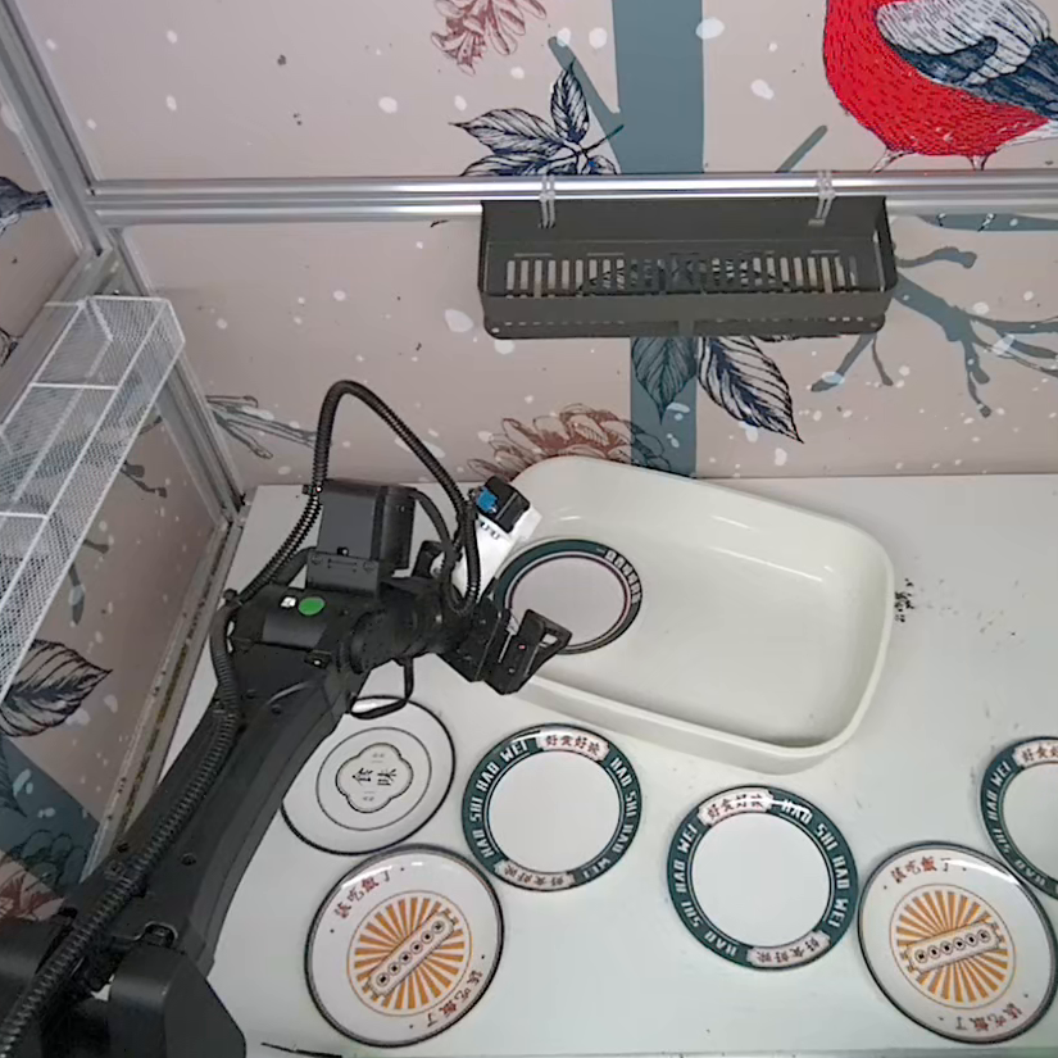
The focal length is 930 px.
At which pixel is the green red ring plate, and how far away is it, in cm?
(618, 563), 113.0 cm
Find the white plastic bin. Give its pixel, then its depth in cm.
(764, 639), 106.6 cm
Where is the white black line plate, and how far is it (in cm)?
(372, 782), 96.4 cm
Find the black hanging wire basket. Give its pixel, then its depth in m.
(546, 260), 0.962 m
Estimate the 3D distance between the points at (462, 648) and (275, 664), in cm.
19.5
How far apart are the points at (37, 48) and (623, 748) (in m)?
0.859
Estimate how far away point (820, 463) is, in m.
1.257
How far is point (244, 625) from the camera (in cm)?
56.3
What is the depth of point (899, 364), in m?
1.146
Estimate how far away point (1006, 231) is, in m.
1.001
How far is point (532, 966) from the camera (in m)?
0.847
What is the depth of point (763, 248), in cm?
97.8
